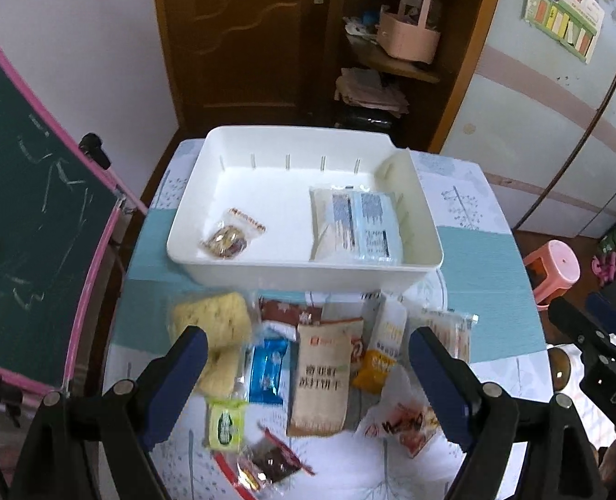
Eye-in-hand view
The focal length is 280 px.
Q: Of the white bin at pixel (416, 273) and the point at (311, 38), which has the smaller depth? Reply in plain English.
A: Comparing how far the white bin at pixel (416, 273) and the point at (311, 38) are from the camera, the nearer is the white bin at pixel (416, 273).
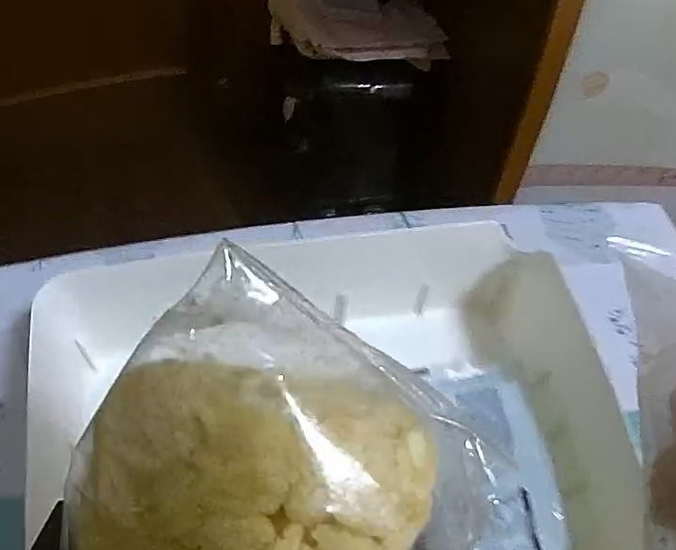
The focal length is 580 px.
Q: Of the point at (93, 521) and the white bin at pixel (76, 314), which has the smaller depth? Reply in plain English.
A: Comparing how far the point at (93, 521) and the white bin at pixel (76, 314) are from the camera, the nearer is the point at (93, 521).
